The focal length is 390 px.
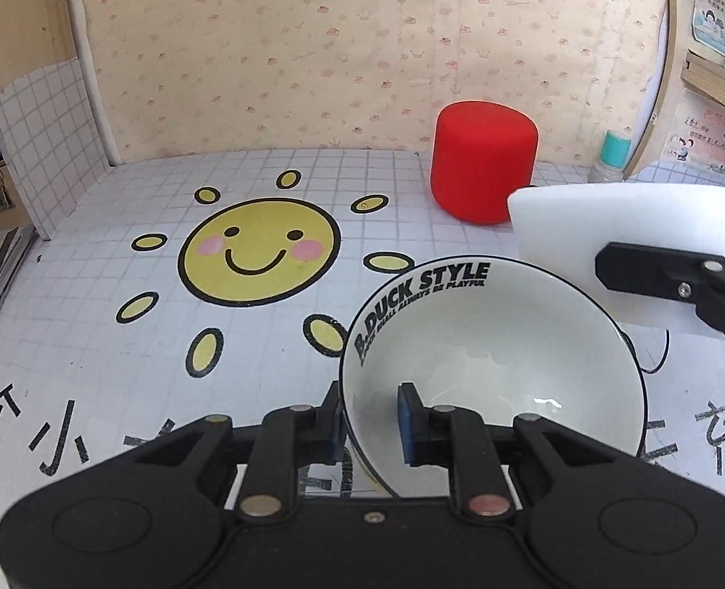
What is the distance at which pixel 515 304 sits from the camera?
0.538ft

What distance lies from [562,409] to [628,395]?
37mm

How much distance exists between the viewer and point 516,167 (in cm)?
24.6

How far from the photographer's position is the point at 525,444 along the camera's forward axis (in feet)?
0.262

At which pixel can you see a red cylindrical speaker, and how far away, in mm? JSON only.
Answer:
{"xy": [483, 160], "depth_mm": 242}

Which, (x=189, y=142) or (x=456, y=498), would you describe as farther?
(x=189, y=142)

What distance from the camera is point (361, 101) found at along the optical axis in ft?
1.119

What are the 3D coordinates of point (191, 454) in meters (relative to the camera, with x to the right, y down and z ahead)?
(-0.038, 0.035, 0.074)

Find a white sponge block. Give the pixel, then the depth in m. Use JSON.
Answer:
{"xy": [622, 231], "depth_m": 0.121}

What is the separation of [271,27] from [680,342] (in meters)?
0.418

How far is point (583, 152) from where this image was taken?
0.356 meters

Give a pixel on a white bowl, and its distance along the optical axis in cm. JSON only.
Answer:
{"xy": [491, 355], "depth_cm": 17.5}

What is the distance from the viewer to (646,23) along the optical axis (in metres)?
0.226

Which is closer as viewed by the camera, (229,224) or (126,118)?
(229,224)

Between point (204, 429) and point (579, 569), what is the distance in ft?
0.282

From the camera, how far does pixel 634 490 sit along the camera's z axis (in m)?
0.051

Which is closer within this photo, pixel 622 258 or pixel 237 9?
pixel 622 258

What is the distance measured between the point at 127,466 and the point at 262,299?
0.176m

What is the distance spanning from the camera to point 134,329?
21.6 cm

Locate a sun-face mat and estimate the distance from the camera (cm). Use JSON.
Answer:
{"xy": [259, 249], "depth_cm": 26.7}

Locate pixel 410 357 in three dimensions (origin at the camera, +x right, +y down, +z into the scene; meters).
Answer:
(0.020, 0.027, 0.164)
